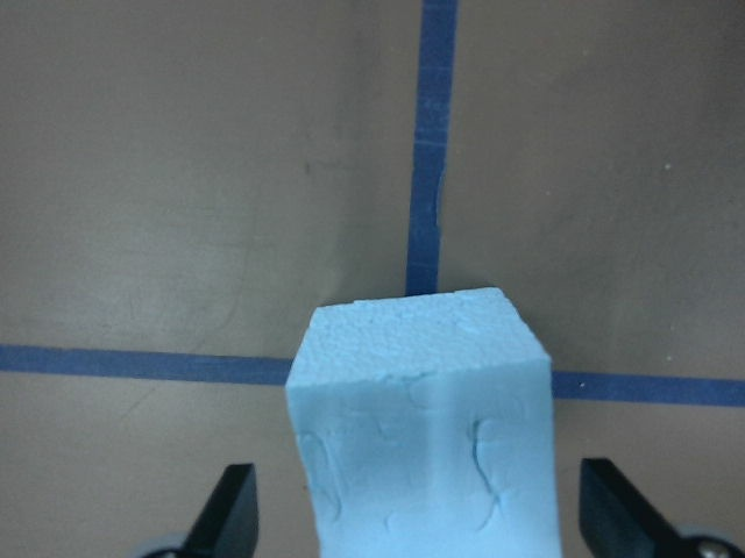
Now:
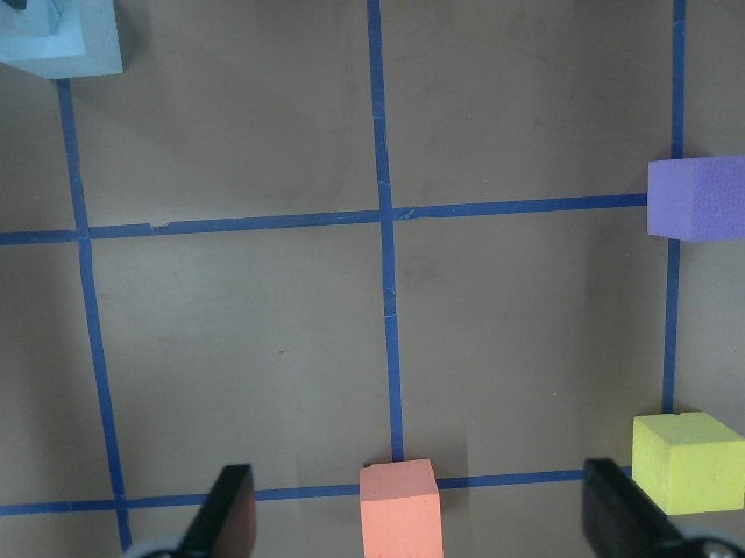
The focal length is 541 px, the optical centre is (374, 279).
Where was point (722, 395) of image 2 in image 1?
out of view
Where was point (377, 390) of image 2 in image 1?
out of view
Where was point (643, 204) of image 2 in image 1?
out of view
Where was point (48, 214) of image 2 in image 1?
out of view
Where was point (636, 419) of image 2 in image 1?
out of view
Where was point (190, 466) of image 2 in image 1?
out of view
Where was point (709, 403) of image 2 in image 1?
out of view
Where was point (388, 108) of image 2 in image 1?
[456, 121]
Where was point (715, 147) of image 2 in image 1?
out of view
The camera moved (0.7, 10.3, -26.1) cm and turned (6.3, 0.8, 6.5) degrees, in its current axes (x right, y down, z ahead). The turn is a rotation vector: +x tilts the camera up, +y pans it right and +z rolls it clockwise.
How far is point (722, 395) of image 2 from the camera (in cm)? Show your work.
Same point in image 1: out of view, so can't triangulate
Depth by eye ≈ 46.9 cm
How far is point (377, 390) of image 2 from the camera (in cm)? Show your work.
Same point in image 1: out of view, so can't triangulate
Depth by eye ≈ 46.2 cm
